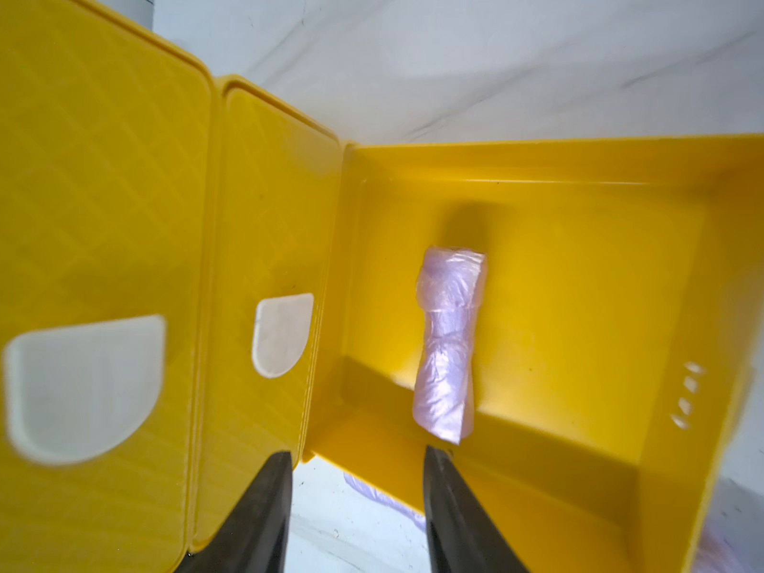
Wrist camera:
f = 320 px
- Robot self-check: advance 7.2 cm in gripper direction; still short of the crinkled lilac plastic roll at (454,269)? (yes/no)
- Yes.
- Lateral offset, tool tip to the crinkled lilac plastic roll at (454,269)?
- 0.05 m right.
